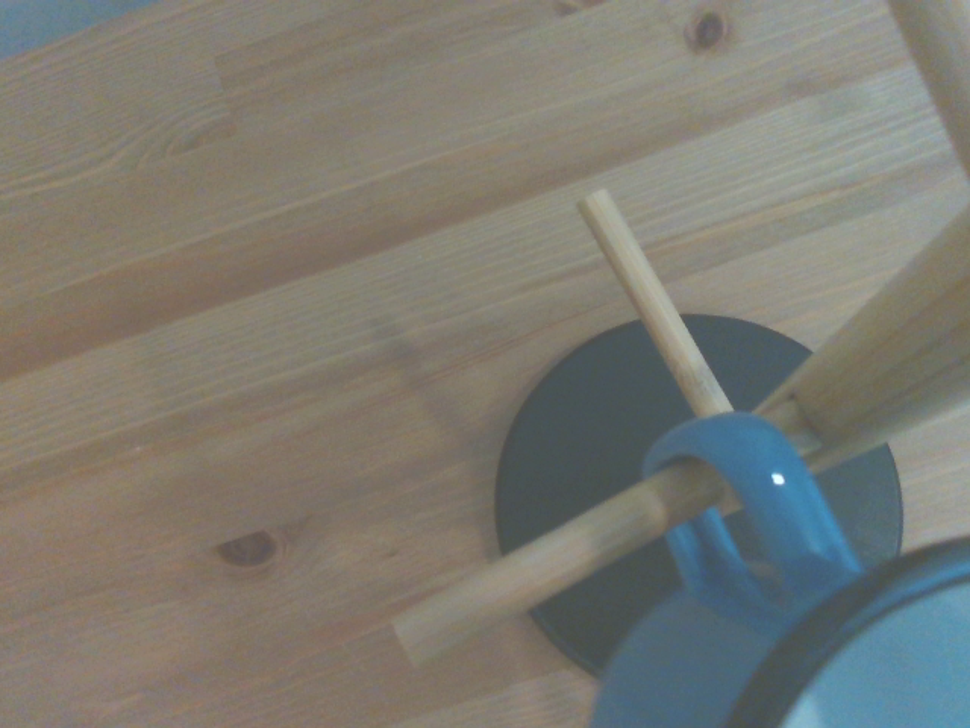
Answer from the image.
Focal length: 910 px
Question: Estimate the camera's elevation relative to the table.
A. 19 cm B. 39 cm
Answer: B. 39 cm

